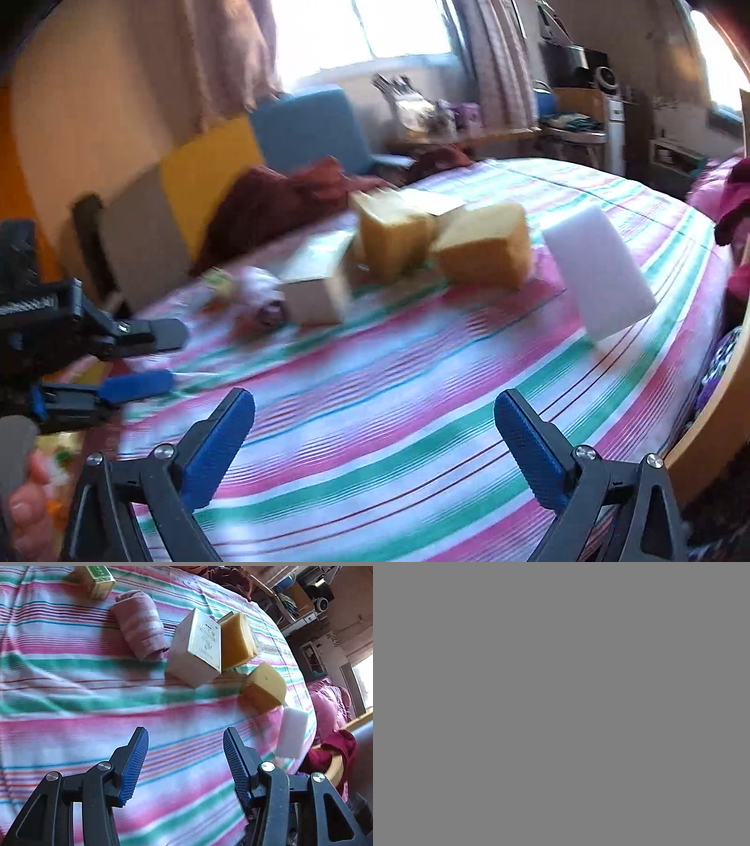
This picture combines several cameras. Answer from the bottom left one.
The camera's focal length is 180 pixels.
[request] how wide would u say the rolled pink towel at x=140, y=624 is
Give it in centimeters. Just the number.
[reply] 4.6
